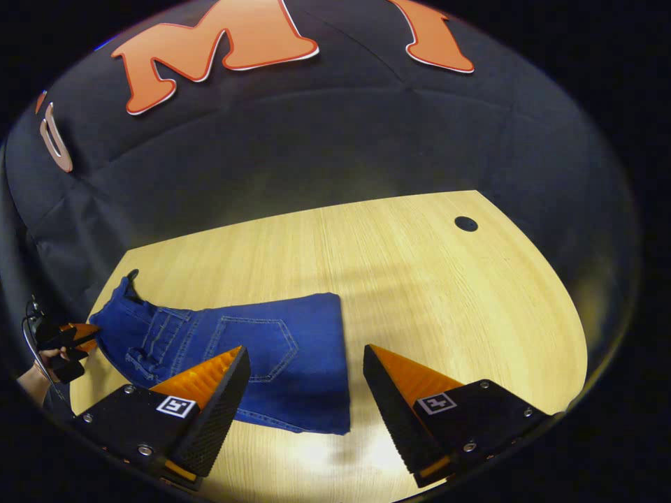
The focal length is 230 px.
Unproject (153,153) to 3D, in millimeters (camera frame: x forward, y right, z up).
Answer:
(308, -365, 242)

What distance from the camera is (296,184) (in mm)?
464

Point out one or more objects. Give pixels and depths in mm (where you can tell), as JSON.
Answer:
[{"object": "jeans", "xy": [243, 342]}, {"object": "table", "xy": [411, 279], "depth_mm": 350}]

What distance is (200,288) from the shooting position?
389 mm

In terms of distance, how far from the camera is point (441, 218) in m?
0.457

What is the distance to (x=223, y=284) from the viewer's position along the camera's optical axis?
1.285 ft

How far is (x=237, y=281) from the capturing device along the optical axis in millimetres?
394

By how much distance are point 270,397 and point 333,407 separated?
0.229 feet

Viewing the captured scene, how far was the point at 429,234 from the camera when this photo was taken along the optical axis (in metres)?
0.425

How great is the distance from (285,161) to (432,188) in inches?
14.35

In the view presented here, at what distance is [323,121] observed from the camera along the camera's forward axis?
348 millimetres

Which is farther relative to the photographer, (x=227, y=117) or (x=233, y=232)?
(x=233, y=232)

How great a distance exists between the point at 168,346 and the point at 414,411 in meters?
0.323

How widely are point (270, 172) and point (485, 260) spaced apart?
467mm

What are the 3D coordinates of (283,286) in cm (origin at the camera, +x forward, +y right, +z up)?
(37.5, -8.9, -6.8)

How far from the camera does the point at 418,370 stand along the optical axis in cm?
10.3

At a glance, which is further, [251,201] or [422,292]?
[251,201]

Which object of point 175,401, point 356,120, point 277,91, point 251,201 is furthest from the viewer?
point 251,201
